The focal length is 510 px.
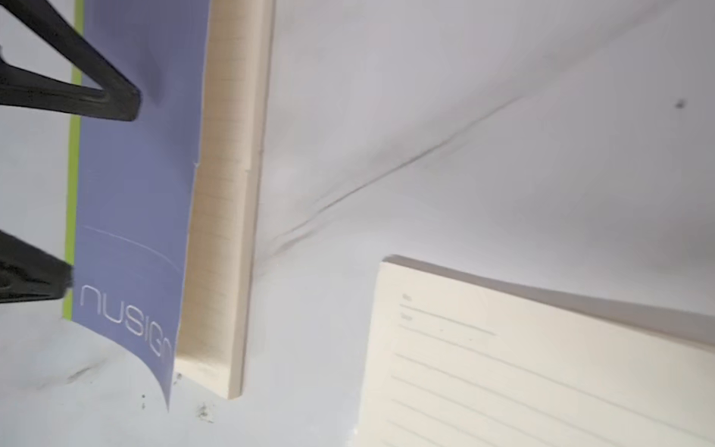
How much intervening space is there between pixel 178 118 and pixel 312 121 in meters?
0.076

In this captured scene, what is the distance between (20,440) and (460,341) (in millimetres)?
352

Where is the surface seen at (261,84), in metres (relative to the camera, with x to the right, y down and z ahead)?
(-0.040, -0.054, 0.222)

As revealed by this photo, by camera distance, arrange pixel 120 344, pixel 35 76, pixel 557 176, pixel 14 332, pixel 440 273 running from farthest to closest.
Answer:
pixel 14 332, pixel 120 344, pixel 35 76, pixel 440 273, pixel 557 176

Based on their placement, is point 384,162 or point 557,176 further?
point 384,162

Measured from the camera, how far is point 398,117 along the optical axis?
185 mm

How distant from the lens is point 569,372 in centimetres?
14.7

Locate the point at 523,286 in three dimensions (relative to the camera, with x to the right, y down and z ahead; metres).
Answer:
(0.052, 0.019, 0.157)

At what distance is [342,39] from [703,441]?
0.169 metres

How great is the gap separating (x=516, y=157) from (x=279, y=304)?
11.3 centimetres

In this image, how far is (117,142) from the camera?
0.917ft

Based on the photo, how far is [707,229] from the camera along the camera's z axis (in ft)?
0.427

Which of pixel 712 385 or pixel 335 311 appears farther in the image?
pixel 335 311

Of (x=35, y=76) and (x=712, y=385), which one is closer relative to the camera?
(x=712, y=385)

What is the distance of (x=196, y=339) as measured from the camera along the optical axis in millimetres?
246

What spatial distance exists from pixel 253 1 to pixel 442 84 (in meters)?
0.099

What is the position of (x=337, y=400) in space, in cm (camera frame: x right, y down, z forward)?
(-0.8, 6.6, 19.9)

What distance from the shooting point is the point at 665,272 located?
0.443 ft

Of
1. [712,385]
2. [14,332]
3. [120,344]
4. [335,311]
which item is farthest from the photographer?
[14,332]

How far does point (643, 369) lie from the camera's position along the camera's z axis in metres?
0.135

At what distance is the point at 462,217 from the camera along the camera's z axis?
170 mm

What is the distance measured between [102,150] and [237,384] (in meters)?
0.148

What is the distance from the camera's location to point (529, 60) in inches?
6.24
